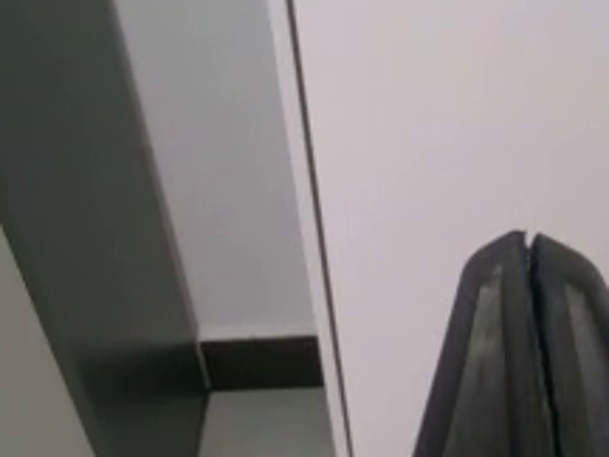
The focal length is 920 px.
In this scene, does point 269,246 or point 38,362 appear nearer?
point 38,362

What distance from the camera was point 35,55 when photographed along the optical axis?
1.969 ft

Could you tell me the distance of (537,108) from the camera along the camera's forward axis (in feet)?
1.59

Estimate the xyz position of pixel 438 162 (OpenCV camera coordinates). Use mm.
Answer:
(76, -36, 508)

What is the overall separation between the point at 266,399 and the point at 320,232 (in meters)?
0.42

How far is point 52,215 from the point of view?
60.6cm

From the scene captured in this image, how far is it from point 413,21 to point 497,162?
9.4 centimetres

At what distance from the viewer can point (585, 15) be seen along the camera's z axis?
0.45m

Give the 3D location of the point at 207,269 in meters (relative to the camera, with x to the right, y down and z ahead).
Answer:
(-0.085, 0.040, 0.877)

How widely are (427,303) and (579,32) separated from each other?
192 millimetres

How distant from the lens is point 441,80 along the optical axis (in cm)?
48.0

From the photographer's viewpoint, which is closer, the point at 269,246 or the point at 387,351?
the point at 387,351

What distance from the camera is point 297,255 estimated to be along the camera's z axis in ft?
2.81

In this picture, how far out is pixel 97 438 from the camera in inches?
25.92

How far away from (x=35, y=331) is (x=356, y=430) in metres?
0.22

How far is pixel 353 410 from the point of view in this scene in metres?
0.63

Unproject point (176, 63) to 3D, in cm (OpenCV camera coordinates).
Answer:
(-9.6, -12.8, 76.4)

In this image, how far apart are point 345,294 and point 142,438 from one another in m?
0.26

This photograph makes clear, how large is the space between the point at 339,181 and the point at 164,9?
287mm

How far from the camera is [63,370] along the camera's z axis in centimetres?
62.1
